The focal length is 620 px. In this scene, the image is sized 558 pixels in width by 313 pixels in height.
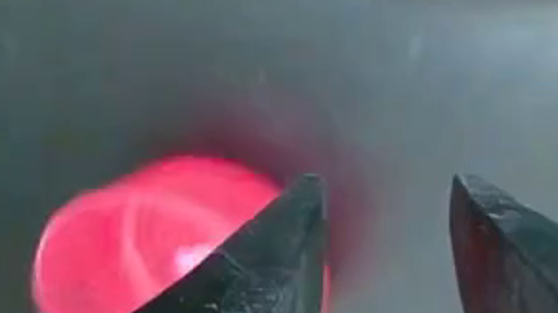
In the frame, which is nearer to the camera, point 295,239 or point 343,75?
point 295,239

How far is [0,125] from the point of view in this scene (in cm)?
31.0

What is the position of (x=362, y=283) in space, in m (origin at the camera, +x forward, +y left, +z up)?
(0.257, -0.034, -0.051)

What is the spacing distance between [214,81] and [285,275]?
0.182 metres

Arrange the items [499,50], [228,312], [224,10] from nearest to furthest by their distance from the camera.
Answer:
1. [228,312]
2. [499,50]
3. [224,10]

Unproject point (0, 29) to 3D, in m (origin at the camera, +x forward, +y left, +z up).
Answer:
(0.285, 0.122, 0.057)

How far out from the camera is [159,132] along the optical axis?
0.270m

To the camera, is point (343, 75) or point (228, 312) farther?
point (343, 75)

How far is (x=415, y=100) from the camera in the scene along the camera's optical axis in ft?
0.704

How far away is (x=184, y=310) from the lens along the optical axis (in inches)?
2.58

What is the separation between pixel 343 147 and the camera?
0.771ft

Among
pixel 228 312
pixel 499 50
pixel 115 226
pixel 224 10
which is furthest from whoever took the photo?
pixel 115 226

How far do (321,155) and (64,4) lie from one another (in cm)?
12.5

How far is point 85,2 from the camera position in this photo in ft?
0.849

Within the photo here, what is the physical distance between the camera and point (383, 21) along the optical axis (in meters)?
0.208

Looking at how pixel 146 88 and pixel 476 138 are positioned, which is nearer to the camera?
pixel 476 138

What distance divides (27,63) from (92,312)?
0.112 metres

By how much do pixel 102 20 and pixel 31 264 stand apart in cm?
15.1

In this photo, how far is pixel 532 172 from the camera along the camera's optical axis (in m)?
0.207

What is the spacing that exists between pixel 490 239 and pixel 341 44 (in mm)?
146

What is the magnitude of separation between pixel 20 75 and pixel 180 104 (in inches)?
3.32

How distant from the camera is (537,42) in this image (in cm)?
18.9

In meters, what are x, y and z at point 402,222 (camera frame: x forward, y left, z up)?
(0.237, -0.047, -0.025)
